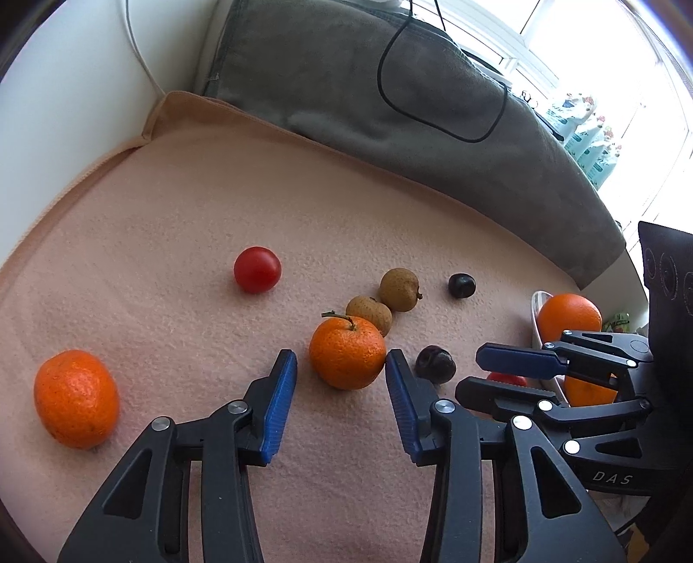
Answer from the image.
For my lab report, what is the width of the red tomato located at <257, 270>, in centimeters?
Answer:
2.6 cm
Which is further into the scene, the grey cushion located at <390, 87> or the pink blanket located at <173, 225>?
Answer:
the grey cushion
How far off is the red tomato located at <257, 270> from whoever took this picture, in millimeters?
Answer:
132 mm
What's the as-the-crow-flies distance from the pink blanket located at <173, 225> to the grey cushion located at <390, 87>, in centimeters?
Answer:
24.8 cm
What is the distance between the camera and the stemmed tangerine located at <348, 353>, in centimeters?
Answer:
11.2 cm
